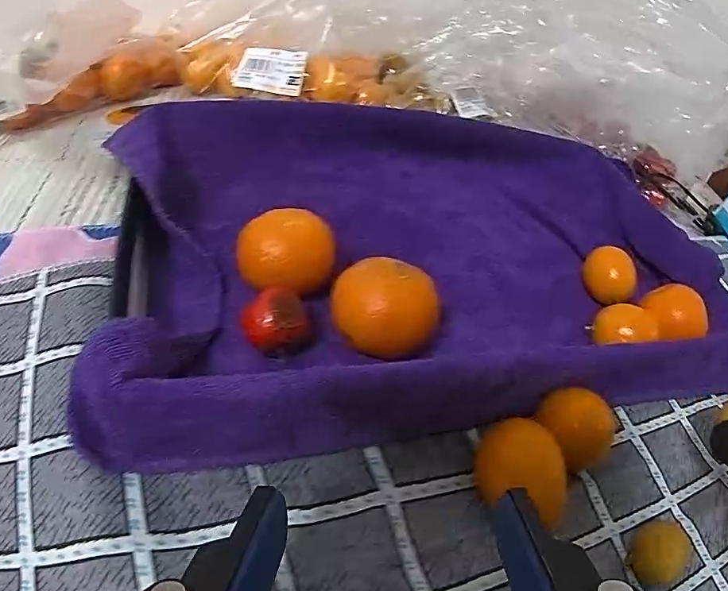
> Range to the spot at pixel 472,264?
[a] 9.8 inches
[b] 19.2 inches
[a]
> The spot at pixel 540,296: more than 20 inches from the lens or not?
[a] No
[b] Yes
[a]
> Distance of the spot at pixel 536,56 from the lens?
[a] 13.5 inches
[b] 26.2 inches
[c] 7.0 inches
[a]
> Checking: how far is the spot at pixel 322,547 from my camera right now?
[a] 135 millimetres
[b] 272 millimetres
[a]
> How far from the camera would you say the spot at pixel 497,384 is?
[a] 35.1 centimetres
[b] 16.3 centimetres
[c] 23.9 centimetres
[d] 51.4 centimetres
[b]
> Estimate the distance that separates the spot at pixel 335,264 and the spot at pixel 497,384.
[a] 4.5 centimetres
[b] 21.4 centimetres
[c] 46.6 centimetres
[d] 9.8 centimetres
[d]
